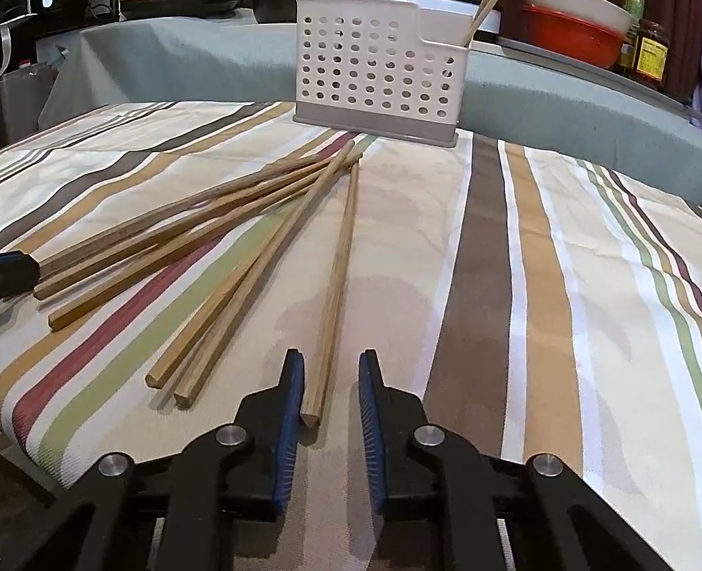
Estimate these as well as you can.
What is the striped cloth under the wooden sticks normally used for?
It is normally used to cover and protect a table.

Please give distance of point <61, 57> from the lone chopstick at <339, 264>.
1.174 m.

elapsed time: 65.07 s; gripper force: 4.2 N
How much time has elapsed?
65.07 s

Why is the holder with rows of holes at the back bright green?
It isn't green; it's white with a grey base.

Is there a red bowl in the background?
Yes, at the upper right.

